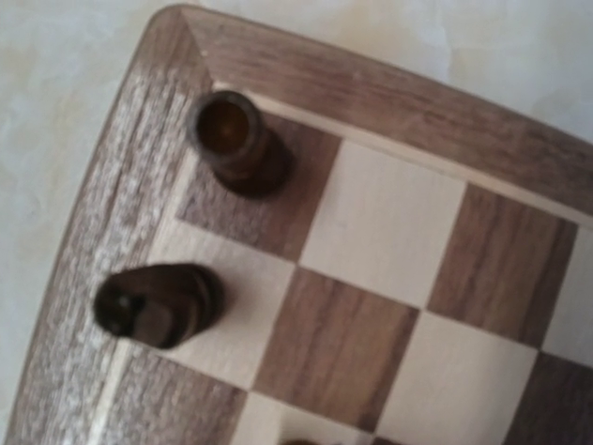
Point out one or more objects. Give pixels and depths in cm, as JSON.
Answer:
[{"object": "dark rook", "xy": [231, 138], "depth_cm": 8.6}, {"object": "dark knight", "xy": [160, 302], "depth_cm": 7.2}]

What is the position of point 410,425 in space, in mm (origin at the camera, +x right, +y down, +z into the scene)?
(26, 46, 102)

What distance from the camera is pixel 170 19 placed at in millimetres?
113

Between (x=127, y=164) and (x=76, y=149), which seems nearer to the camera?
(x=127, y=164)

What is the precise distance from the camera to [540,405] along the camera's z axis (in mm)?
101

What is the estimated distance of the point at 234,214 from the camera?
0.108 m

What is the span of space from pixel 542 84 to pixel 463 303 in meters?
0.076

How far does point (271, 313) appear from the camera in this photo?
0.106m

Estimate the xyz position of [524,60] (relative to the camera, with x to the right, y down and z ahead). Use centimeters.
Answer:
(6.9, -4.9, 13.3)

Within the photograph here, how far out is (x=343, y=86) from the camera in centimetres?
10.9

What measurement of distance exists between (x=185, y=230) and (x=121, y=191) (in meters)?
0.019

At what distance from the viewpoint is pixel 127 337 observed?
7.1 cm

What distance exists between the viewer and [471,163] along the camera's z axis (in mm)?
106

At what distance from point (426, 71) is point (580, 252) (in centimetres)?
6.6

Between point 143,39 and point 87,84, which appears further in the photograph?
point 87,84

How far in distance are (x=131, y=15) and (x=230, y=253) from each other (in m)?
0.087

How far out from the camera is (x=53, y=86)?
0.139 m
